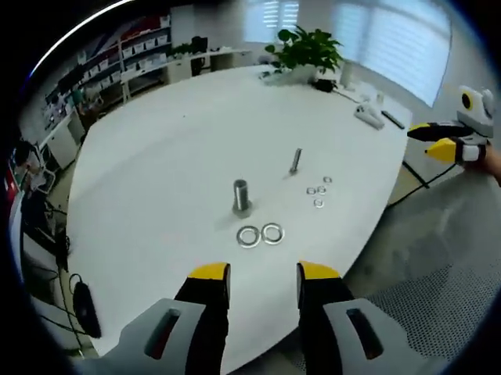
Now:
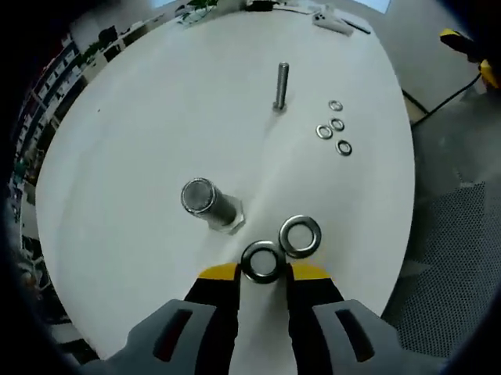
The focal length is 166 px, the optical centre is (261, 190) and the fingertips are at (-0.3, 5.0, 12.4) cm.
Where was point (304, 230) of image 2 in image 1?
[277, 232]
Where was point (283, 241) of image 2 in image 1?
[264, 231]
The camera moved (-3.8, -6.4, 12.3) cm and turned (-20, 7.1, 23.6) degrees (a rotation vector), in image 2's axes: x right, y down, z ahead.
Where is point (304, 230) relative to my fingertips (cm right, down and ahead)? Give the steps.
Match in image 1: (277, 232)
Lens distortion: small
Without the rotation = (277, 232) rotated by (20, -7.1, -23.6) degrees = (260, 169)
Parallax in y = 169 - 230 = -61 px
Pixels from centre = 169 - 190 = -21 px
Depth = (focal length · move down - pixels from centre · move ahead) / parallax = (166 · (-6.4) - (-21) · 12.3) / (-61) = (-1062.4 - (-258.3)) / (-61) = -804.1 / (-61) = 13.2 cm
Right of the camera ≈ 3.6 cm
Down from the camera ≈ 3.3 cm
From the fingertips = (right, down, depth) - fingertips = (3.6, 3.3, 13.2) - (-0.3, 5.0, 12.4) = (3.9, -1.7, 0.8) cm
Would closing now pinch that exact spot? maybe
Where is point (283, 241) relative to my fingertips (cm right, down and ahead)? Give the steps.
Match in image 1: (264, 231)
Lens distortion: small
Without the rotation = (264, 231) rotated by (20, -7.1, -23.6) degrees = (248, 173)
Parallax in y = 173 - 241 = -68 px
Pixels from centre = 173 - 190 = -17 px
Depth = (focal length · move down - pixels from centre · move ahead) / parallax = (166 · (-6.4) - (-17) · 12.3) / (-68) = (-1062.4 - (-209.1)) / (-68) = -853.3 / (-68) = 12.5 cm
Right of the camera = (x - centre x) · depth / focal length = (283 - 261) · 12.5 / 166 = 1.7 cm
Down from the camera = (y - centre y) · depth / focal length = (241 - 190) · 12.5 / 166 = 3.8 cm
From the fingertips = (right, down, depth) - fingertips = (1.7, 3.8, 12.5) - (-0.3, 5.0, 12.4) = (2.0, -1.2, 0.1) cm
Would closing now pinch that exact spot? maybe
